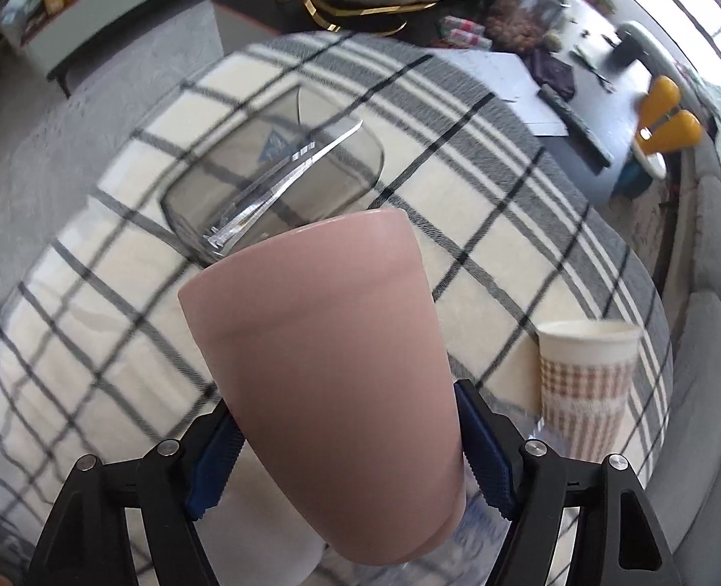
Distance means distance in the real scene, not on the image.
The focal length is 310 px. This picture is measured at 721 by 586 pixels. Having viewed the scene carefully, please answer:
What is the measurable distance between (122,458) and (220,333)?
0.169 meters

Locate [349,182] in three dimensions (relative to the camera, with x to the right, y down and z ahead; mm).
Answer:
(-6, -65, 176)

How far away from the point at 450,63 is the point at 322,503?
0.313m

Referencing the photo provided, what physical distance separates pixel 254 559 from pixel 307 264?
0.202 m

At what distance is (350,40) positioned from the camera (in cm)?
20.5

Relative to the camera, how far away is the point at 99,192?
0.523 ft

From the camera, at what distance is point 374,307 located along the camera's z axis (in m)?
0.072

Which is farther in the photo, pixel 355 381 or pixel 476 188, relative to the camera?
pixel 476 188

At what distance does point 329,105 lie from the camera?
7.49 inches

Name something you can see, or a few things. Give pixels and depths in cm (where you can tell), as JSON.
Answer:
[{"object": "plaid-covered table", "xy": [525, 236], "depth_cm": 19.5}, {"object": "pink cup", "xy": [331, 375], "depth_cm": 6.9}, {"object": "smoky glass cup", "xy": [271, 176]}, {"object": "white cup", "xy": [265, 543], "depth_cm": 14.4}, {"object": "checked paper cup", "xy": [587, 385], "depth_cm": 12.8}]

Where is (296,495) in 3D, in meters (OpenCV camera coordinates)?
(-0.020, 0.064, 0.083)

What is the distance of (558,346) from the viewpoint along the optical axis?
14.3 centimetres

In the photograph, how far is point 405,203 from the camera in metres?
0.187

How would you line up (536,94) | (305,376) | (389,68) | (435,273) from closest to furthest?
(305,376) < (435,273) < (389,68) < (536,94)

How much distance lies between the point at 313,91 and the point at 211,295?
0.627 feet

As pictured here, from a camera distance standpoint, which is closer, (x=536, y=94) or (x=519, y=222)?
(x=519, y=222)

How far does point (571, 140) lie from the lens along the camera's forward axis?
34.1 centimetres

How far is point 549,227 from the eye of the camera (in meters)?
0.200
